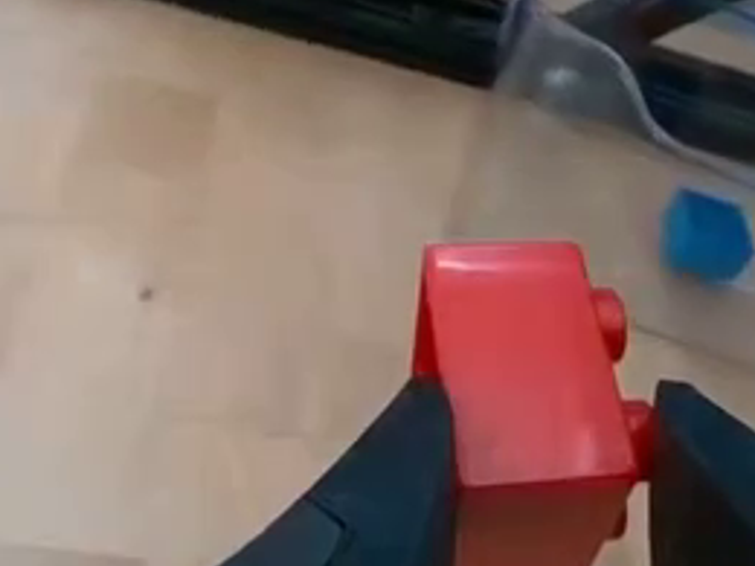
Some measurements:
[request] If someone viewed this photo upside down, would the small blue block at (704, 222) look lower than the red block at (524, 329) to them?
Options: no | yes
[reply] yes
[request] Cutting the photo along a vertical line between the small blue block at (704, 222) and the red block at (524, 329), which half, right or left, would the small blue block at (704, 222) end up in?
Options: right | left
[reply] right
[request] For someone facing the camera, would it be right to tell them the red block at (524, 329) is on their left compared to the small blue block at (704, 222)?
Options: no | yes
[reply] no
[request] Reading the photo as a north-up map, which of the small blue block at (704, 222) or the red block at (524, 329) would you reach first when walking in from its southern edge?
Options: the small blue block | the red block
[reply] the red block
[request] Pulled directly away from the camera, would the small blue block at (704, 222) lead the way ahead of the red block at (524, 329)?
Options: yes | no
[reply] yes
